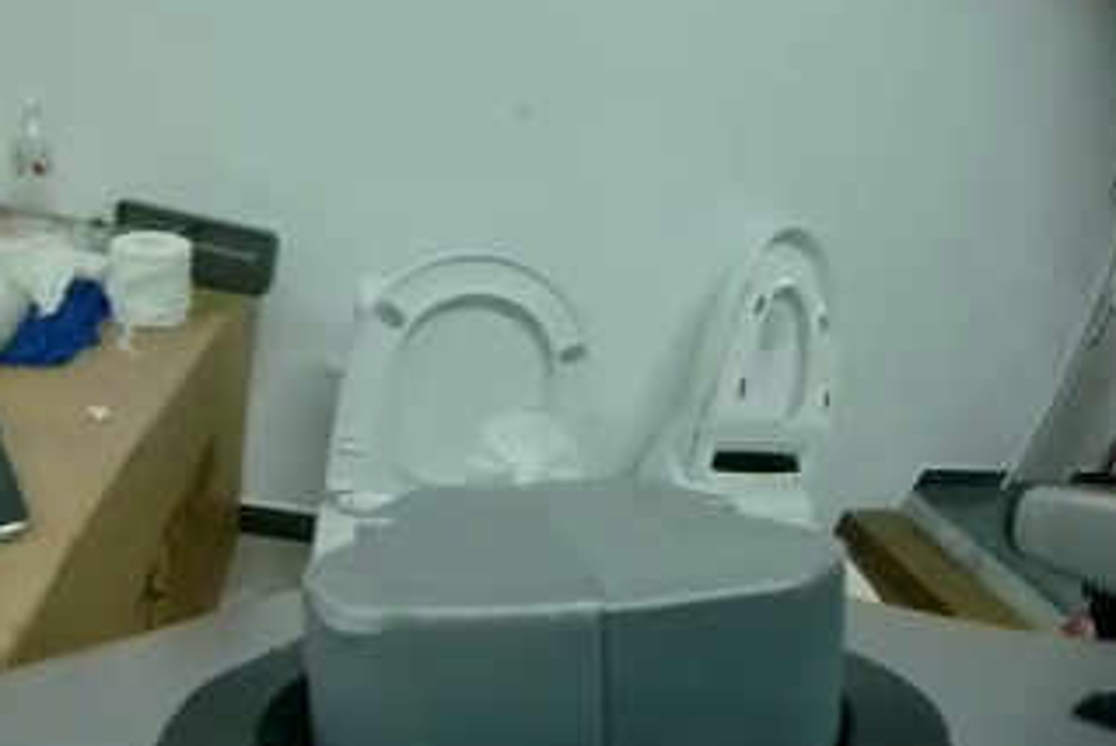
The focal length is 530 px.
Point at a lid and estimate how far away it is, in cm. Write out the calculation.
Pixel: (467, 341)
Edges: (339, 400), (583, 337)
Apparent size = sqrt((583 - 339)**2 + (400 - 337)**2) = 252 px
True size ~ 36.0 cm
Depth = focal length * true size / apparent size = 530 * 36.0 / 252 = 75.7 cm
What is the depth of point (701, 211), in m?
1.087
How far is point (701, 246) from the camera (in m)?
1.114
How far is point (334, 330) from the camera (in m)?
0.976
